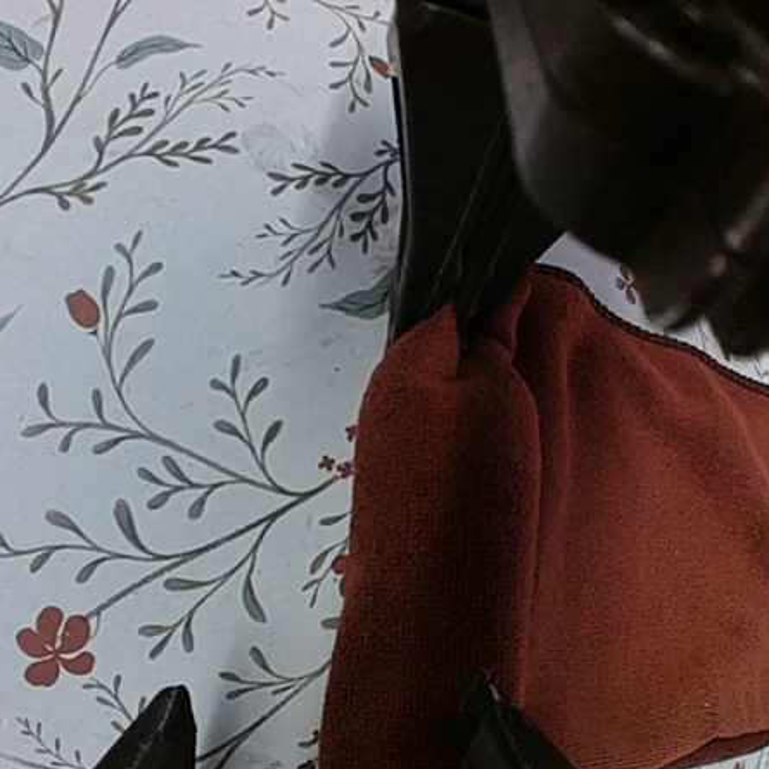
Would the gripper have to move left or right to meet the red-brown towel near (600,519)?
Options: left | right
right
Please estimate how far the red-brown towel lies ahead of the gripper tips along its pointing axis.
Options: 0.065 m | 0.110 m
0.065 m
